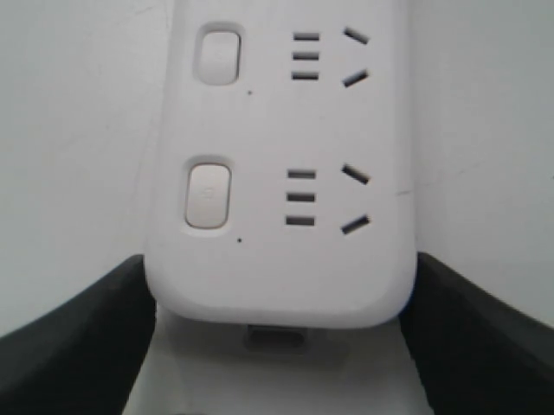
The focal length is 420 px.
**Question:** Robot: what's my move to the strip near (277, 130) in my own frame, on all axes?
**Answer:** The strip near (277, 130) is 0.1 centimeters left, 4.9 centimeters up and 0.0 centimeters back.

